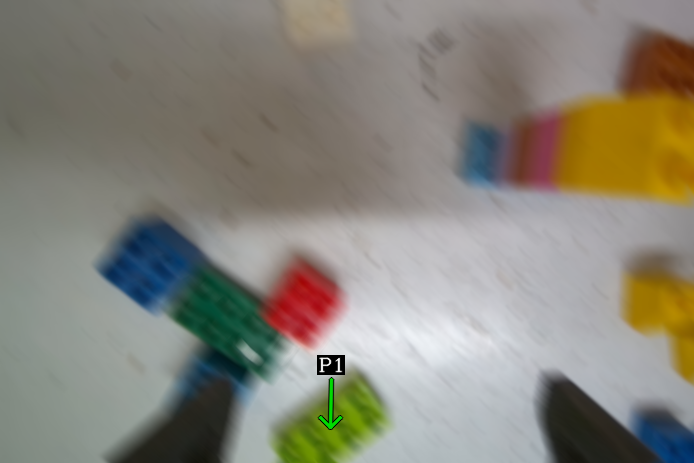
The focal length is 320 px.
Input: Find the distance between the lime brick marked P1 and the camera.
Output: 184mm.
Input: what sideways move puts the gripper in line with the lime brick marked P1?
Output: 33mm left.
